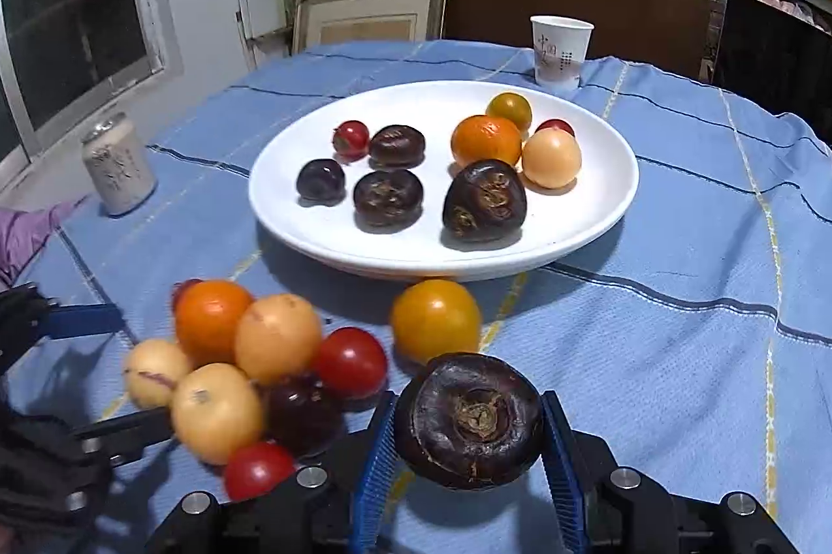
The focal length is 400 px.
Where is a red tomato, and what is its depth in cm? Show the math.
Position in the image: (350, 363)
Edge pixels: (337, 393), (368, 332)
Size in the image = sqrt((368 - 337)^2 + (393 - 332)^2) = 68 px
Actual size: about 2.7 cm
Distance from the camera = focal length * actual size / size in the image = 400 * 2.7 / 68 = 15.9 cm
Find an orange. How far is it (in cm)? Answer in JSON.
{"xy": [208, 310], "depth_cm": 15.0}
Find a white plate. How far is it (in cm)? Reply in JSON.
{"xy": [560, 222], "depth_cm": 23.1}
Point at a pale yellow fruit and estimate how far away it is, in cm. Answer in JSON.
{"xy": [154, 367], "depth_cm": 13.9}
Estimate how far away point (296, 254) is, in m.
0.227
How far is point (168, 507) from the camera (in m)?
0.124
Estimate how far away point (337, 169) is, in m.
0.233
